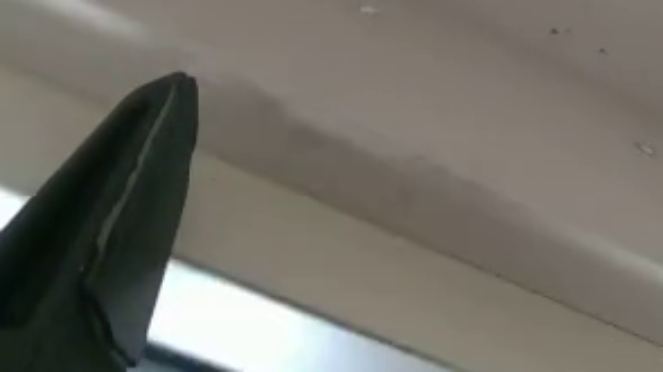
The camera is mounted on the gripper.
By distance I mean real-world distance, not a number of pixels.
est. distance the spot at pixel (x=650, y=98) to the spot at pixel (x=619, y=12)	3.5 centimeters
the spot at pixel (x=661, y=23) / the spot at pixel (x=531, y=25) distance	4.5 centimeters
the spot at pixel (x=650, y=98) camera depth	24.9 centimeters
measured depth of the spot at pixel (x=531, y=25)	24.2 centimeters
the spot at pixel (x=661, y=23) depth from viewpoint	23.6 centimeters
